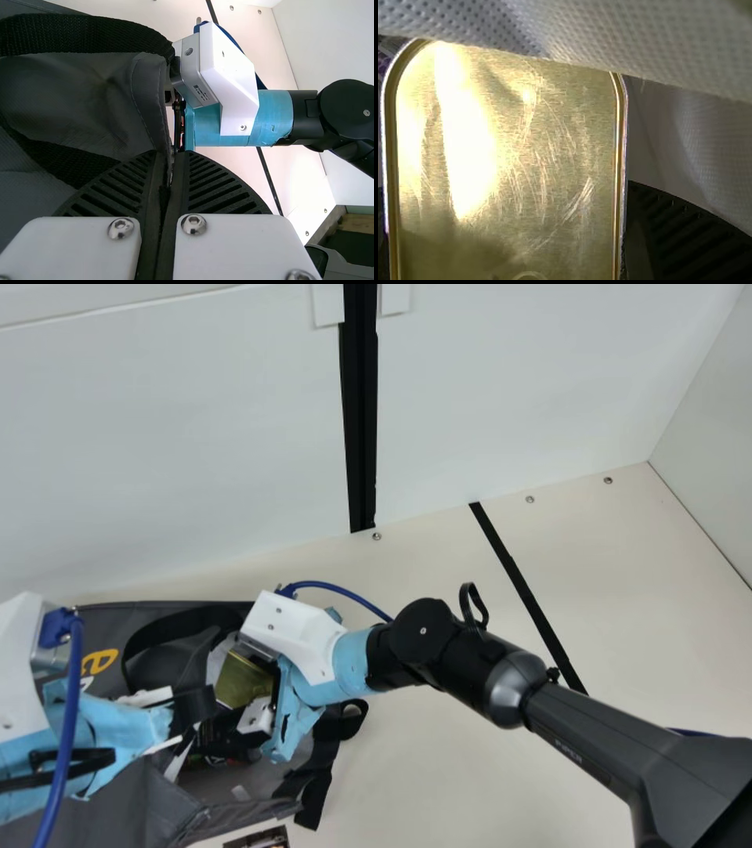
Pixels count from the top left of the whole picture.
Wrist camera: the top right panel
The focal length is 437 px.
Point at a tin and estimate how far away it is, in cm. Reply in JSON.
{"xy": [520, 230], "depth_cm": 9.7}
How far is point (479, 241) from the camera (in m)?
0.097
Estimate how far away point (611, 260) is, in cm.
9.8
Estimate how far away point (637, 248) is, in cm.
8.9
